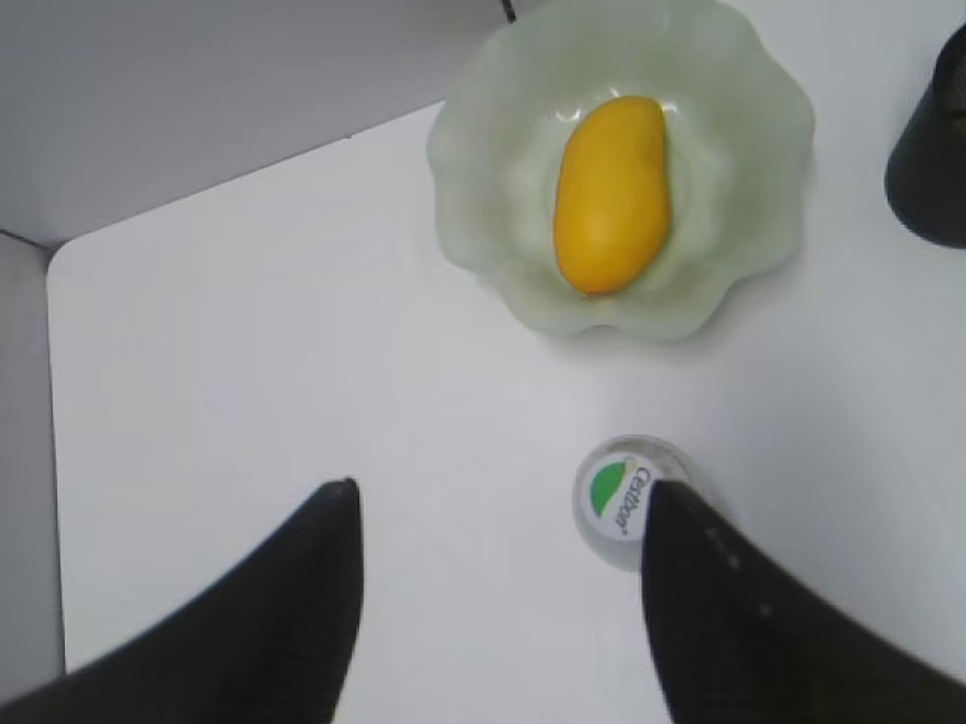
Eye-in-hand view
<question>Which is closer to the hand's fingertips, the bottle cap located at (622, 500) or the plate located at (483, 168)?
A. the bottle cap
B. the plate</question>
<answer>A.</answer>
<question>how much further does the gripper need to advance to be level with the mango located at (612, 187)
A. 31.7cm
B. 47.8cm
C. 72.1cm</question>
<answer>A.</answer>
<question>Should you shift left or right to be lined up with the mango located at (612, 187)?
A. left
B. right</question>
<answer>B.</answer>
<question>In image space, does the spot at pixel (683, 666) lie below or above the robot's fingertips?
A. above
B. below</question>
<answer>B.</answer>
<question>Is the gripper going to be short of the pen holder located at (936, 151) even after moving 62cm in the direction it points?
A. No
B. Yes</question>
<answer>A.</answer>
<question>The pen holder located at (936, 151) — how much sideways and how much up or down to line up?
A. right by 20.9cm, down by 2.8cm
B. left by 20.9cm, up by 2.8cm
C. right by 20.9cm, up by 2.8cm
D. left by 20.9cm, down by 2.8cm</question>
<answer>C.</answer>
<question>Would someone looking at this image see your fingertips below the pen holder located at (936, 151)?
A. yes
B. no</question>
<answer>A.</answer>
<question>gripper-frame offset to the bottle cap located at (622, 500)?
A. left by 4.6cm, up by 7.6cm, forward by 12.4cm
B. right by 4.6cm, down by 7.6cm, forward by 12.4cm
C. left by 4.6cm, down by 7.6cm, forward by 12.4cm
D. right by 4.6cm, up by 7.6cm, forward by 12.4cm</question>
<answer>B.</answer>
